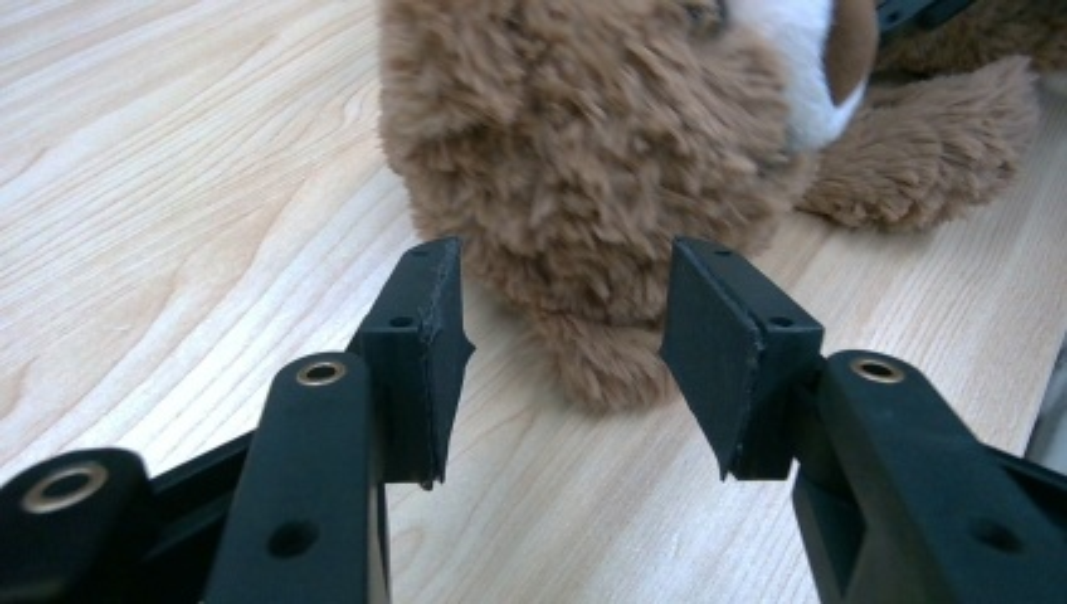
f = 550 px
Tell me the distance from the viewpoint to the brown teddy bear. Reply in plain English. From the viewpoint of this photo, the brown teddy bear is 13.9 centimeters away.
